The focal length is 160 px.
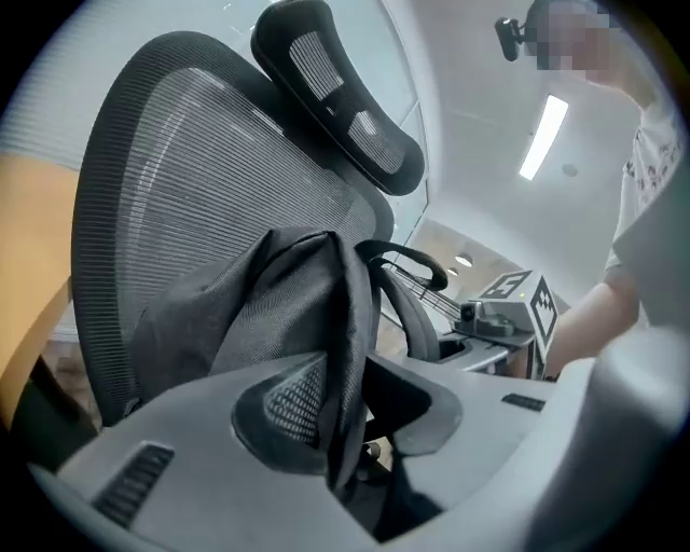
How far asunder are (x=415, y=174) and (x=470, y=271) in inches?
209.91

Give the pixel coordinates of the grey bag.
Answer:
[270,313]

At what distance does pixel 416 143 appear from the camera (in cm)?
27.1

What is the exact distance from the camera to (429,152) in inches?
64.48

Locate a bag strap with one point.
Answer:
[350, 355]

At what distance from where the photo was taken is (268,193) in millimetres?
214

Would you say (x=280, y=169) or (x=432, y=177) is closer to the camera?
(x=280, y=169)

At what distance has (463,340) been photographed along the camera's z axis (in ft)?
0.45

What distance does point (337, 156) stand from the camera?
25.1 cm

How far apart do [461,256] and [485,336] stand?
513.7cm

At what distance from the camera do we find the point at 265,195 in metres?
0.21

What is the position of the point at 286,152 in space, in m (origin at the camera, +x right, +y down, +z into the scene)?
(-0.087, -0.183, 0.201)

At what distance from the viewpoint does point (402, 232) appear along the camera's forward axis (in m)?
2.45

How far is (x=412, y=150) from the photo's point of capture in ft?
0.88

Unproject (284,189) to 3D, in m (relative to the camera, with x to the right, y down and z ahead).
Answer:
(-0.095, -0.134, 0.228)

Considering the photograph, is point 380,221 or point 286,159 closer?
point 286,159

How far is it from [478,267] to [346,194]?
539.5 cm

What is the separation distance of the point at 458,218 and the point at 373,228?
10.299 ft

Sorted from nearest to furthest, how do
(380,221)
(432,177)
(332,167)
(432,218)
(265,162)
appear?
1. (265,162)
2. (332,167)
3. (380,221)
4. (432,177)
5. (432,218)
